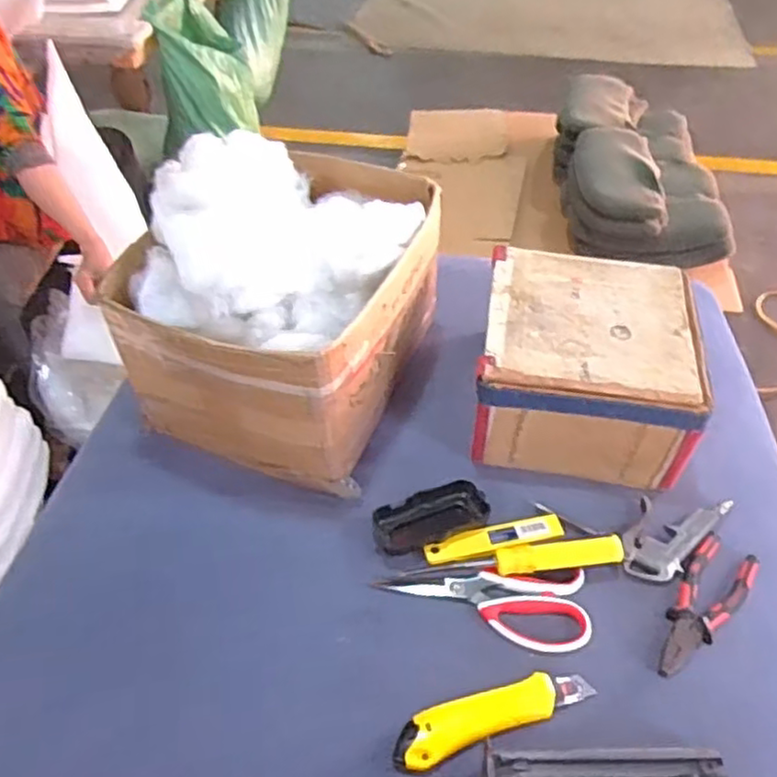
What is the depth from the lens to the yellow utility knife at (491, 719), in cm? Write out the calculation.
Edges: (392, 757), (581, 677)
Physical size parallel to the image plane ≈ 16.3 cm
Size in the image = √((581 - 392)² + (757 - 677)²) = 205 px
Focal length ≈ 670 px
Depth = focal length · physical size / size in the image = 670 · 16.3 / 205 = 53.3 cm
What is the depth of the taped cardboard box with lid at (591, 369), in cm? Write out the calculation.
Edges: (591, 258), (591, 481)
Physical size parallel to the image plane ≈ 23.8 cm
Size in the image = 481 - 258 = 223 px
Depth = focal length · physical size / size in the image = 670 · 23.8 / 223 = 71.5 cm
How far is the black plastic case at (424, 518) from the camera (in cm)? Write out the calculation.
Edges: (374, 539), (485, 495)
Physical size parallel to the image plane ≈ 11.6 cm
Size in the image = √((485 - 374)² + (539 - 495)²) = 119 px
Depth = focal length · physical size / size in the image = 670 · 11.6 / 119 = 65.3 cm
